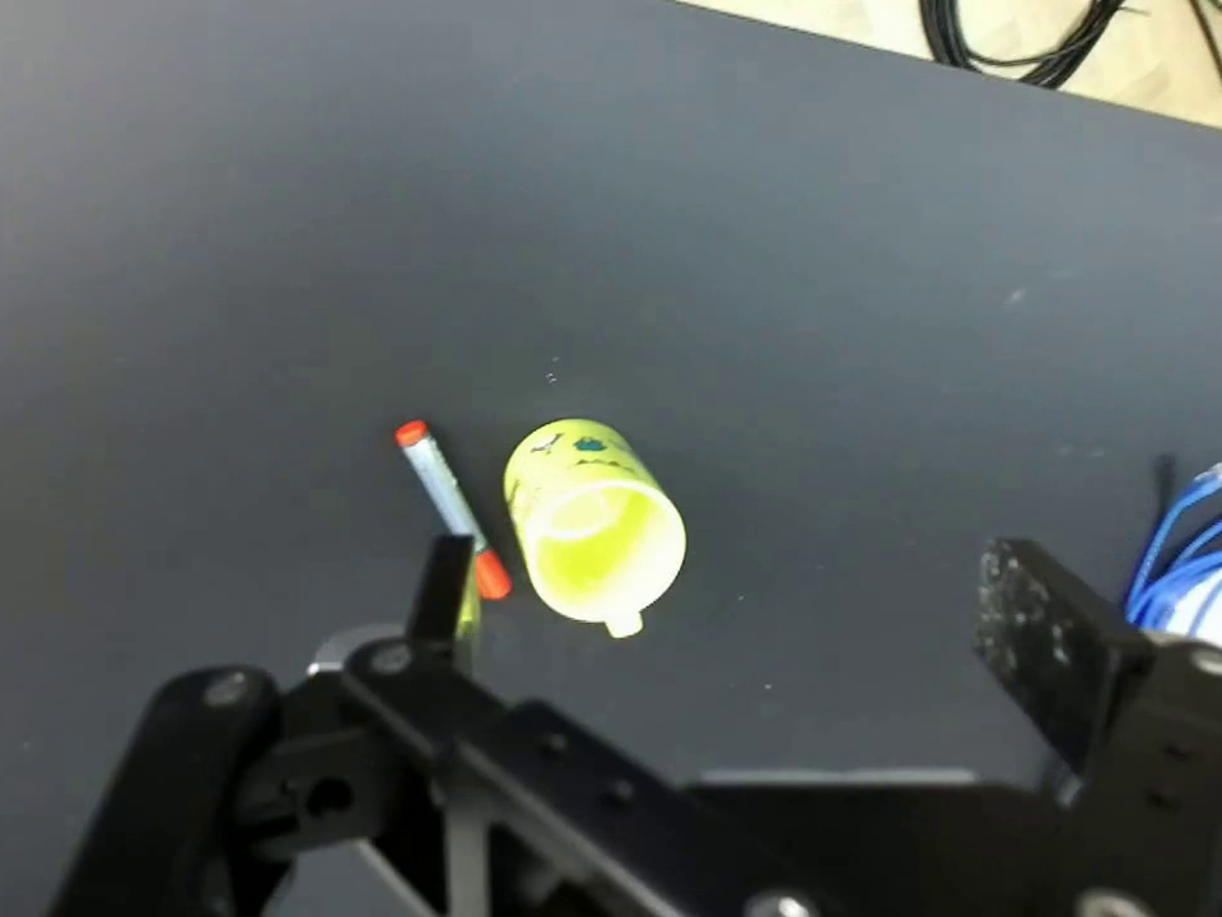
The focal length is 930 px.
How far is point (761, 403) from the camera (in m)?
0.595
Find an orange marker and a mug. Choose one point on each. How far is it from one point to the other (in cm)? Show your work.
Orange marker: at (447, 490), depth ≈ 55.6 cm
Mug: at (618, 548), depth ≈ 56.2 cm
Difference in the image plane ≈ 10.8 cm
Depth difference = 56.2 − 55.6 = 0.6 cm
Distance = √(difference in the image plane² + depth difference²) = √(10.8² + 0.6²) = 10.8 cm
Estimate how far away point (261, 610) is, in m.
0.582
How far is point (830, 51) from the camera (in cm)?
51.8
